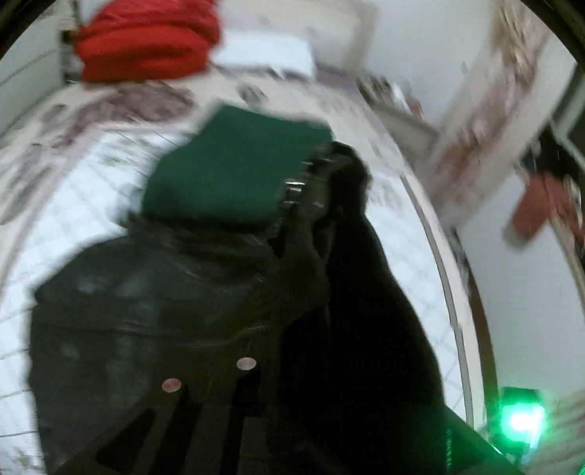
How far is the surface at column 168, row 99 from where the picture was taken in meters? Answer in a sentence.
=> It's 0.545 metres away.
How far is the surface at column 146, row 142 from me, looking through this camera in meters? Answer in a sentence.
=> I'd estimate 0.406 metres.
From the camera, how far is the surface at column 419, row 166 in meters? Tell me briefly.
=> Somewhere near 1.338 metres.
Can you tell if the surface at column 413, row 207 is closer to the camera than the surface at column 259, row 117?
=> no
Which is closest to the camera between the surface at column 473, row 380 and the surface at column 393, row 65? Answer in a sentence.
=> It's the surface at column 473, row 380.
